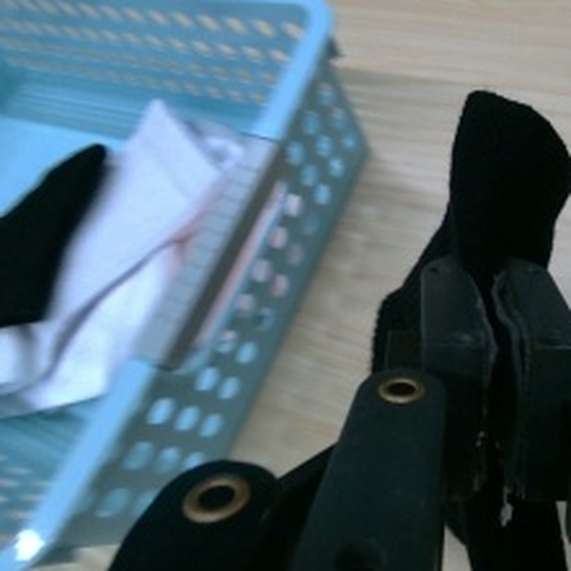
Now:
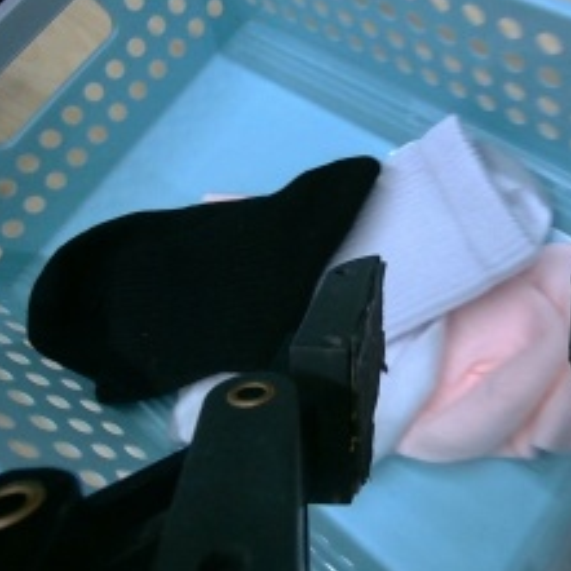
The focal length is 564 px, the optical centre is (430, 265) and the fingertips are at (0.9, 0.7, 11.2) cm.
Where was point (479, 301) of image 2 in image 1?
[194, 223]
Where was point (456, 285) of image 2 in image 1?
[168, 218]
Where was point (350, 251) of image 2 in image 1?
[91, 219]
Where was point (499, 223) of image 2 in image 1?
[197, 164]
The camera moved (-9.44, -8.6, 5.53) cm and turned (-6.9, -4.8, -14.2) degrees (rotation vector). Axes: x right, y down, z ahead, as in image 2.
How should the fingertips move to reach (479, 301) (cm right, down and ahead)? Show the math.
Same point in image 1: (194, 223)
Lens distortion: small
Without the rotation = (194, 223) rotated by (6.9, 4.8, 14.2) degrees = (268, 106)
Parallax in x = 268 − 479 = -211 px
Pixels from centre = 268 − 430 = -162 px
Depth = (focal length × move right − pixels from centre × move ahead) / parallax = (564 × (-9.44) − (-162) × 5.53) / (-211) = (-5324.16 − (-895.86)) / (-211) = -4428.3 / (-211) = 21.0 cm
Right of the camera = (x − centre x) × depth / focal length = (479 − 430) × 21.0 / 564 = 1.8 cm
Down from the camera = (y − centre y) × depth / focal length = (301 − 265) × 21.0 / 564 = 1.3 cm
Offset = (right, down, depth) − fingertips = (1.8, 1.3, 21.0) − (0.9, 0.7, 11.2) = (0.9, 0.6, 9.8) cm
Between the fingers? no
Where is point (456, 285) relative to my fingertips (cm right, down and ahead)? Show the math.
Same point in image 1: (168, 218)
Lens distortion: small
Without the rotation = (168, 218) rotated by (6.9, 4.8, 14.2) degrees = (245, 95)
Parallax in x = 245 − 456 = -211 px
Pixels from centre = 245 − 430 = -185 px
Depth = (focal length × move right − pixels from centre × move ahead) / parallax = (564 × (-9.44) − (-185) × 5.53) / (-211) = (-5324.16 − (-1023.05)) / (-211) = -4301.11 / (-211) = 20.4 cm
Right of the camera = (x − centre x) × depth / focal length = (456 − 430) × 20.4 / 564 = 0.9 cm
Down from the camera = (y − centre y) × depth / focal length = (285 − 265) × 20.4 / 564 = 0.7 cm
Offset = (right, down, depth) − fingertips = (0.9, 0.7, 20.4) − (0.9, 0.7, 11.2) = (0.0, 0.0, 9.2) cm
Between the fingers? no
